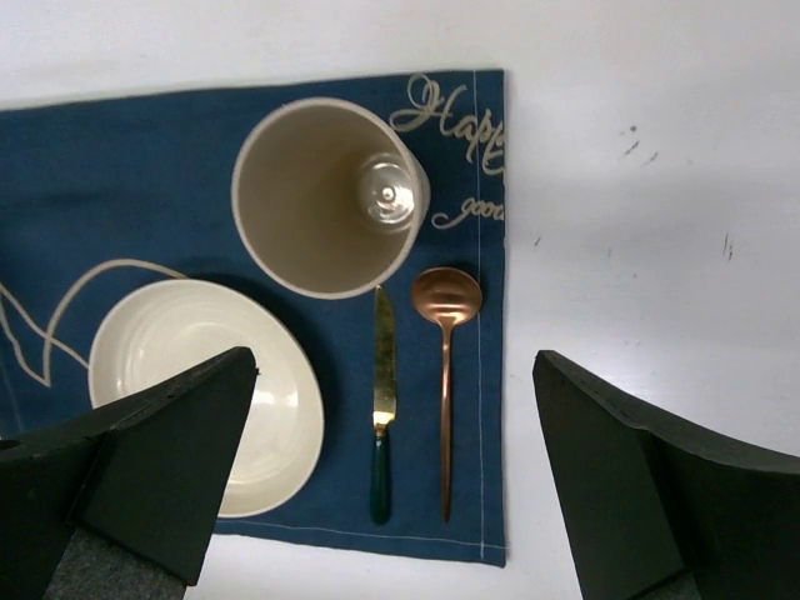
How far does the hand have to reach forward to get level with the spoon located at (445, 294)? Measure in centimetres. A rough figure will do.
~13 cm
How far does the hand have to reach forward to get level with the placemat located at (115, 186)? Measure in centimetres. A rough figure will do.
~22 cm
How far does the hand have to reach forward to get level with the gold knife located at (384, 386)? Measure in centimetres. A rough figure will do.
~11 cm
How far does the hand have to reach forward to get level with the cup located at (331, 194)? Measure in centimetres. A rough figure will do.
~16 cm
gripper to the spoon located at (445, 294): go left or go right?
Right
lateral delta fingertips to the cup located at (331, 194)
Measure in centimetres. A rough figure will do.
4 cm to the left
